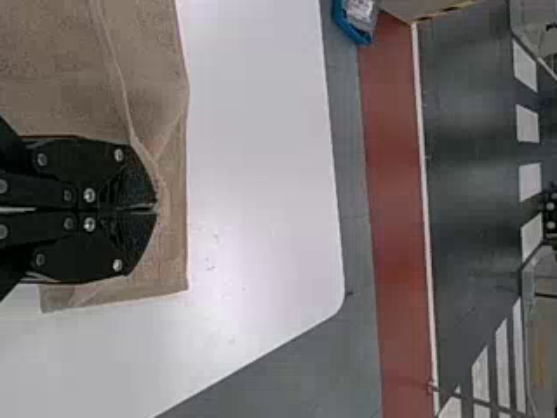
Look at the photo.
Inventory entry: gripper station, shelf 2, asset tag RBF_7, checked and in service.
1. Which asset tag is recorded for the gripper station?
The recorded asset tag is RBF_7.
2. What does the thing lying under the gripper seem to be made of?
It seems to be made of soft woven fabric.
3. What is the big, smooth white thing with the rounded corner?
A table top
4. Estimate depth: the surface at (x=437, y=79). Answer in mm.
3204
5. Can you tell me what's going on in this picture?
A black robot gripper is held over a brown cloth on a white table, with a grey floor marked by a red strip and white lines off to the side.
